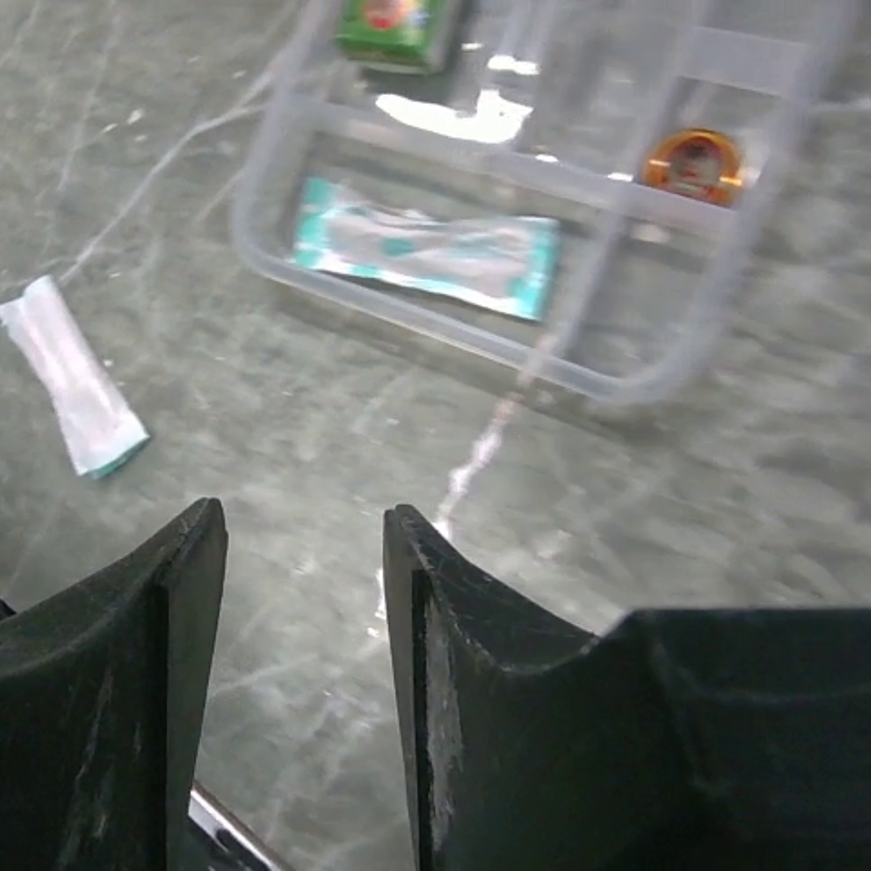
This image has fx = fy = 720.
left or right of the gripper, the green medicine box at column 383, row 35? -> right
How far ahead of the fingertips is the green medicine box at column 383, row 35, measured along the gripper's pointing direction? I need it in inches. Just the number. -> 6.6
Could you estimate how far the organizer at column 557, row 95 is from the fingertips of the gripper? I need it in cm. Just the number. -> 17.0
